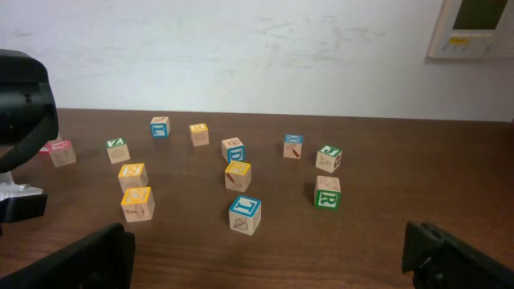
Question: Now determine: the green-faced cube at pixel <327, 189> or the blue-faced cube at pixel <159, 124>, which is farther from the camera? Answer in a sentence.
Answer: The blue-faced cube is farther.

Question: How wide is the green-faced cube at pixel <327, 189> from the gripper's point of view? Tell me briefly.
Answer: About 3.1 cm, judging by the image.

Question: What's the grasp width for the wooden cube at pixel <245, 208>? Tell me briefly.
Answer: Around 4.0 cm across.

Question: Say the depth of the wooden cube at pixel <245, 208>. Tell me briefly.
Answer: About 30.7 cm from the camera.

